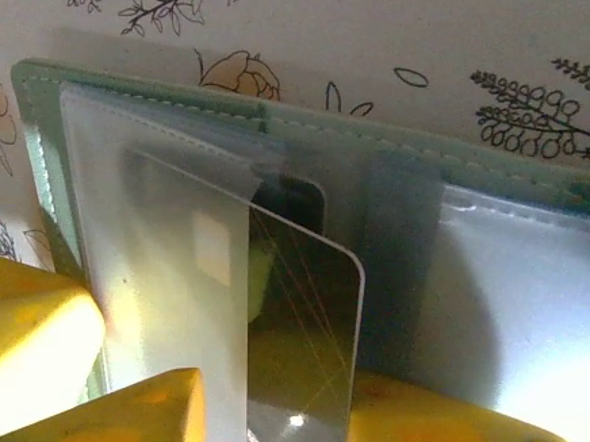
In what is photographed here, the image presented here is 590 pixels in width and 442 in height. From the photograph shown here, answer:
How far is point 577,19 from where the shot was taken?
0.220 feet

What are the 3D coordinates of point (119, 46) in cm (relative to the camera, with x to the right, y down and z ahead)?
(-3.5, -3.5, 10.2)

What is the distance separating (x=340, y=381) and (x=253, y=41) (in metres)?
0.057

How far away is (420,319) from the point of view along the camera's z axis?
83 mm

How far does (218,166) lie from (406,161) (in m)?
0.030

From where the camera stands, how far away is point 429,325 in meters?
0.083

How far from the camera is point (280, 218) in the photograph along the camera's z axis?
0.266 ft

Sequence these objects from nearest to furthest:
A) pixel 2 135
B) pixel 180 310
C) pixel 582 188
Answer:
pixel 582 188 < pixel 180 310 < pixel 2 135

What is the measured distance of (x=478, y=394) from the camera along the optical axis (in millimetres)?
83

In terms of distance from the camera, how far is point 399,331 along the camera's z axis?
0.086 m

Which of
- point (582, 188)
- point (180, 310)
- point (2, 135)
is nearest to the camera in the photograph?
point (582, 188)

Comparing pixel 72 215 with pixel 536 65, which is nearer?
pixel 536 65

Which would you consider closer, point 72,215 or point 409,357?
point 409,357

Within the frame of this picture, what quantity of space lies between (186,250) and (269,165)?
0.082 ft

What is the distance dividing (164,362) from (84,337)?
19mm

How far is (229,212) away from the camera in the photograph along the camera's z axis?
0.087 meters

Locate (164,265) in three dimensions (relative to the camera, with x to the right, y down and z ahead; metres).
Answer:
(-0.026, 0.009, 0.102)

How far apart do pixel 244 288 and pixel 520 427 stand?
0.045 metres

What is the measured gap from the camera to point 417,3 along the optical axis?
7.4cm

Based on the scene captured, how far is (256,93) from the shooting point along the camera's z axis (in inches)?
3.61

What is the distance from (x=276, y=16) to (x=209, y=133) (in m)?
0.022

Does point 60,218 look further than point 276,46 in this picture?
Yes

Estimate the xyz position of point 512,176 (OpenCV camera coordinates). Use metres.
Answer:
(0.028, -0.006, 0.070)
